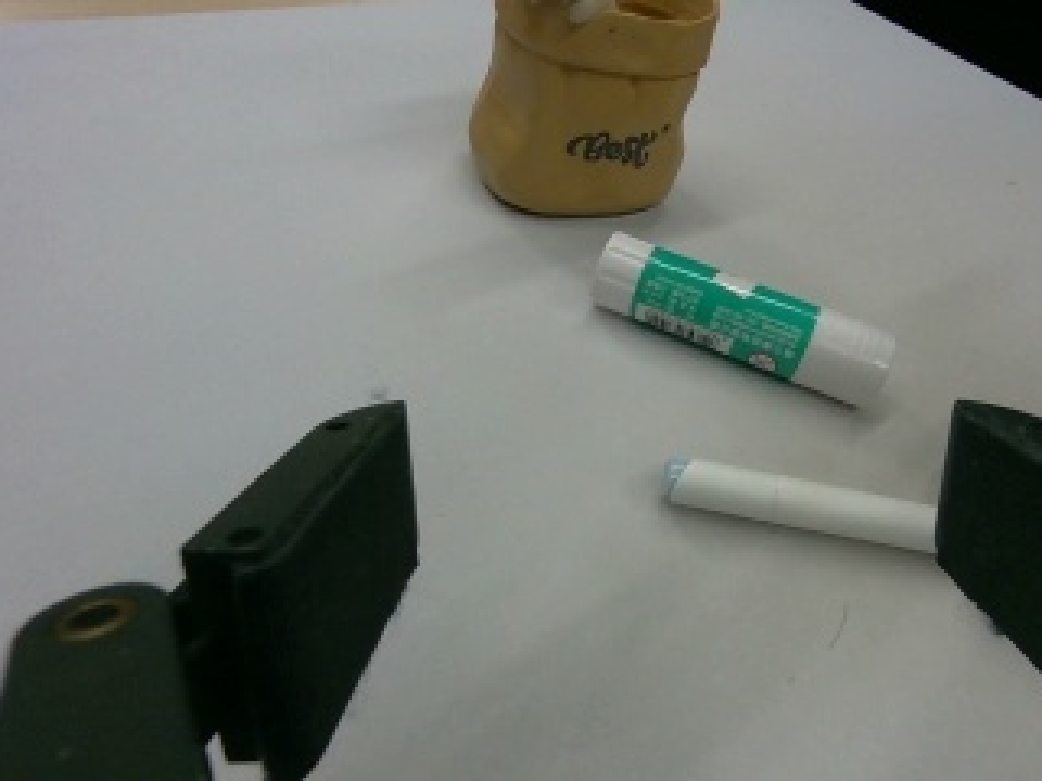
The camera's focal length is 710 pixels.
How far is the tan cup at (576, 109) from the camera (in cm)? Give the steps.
Physical span ~ 7.8 cm
Edges: (473, 109), (685, 109)
Span in the image = 685 - 473 = 212 px
Distance from the camera = focal length * physical span / span in the image = 710 * 7.8 / 212 = 26.1 cm
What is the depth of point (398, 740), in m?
0.138
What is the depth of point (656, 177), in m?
0.274
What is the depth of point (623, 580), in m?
0.173
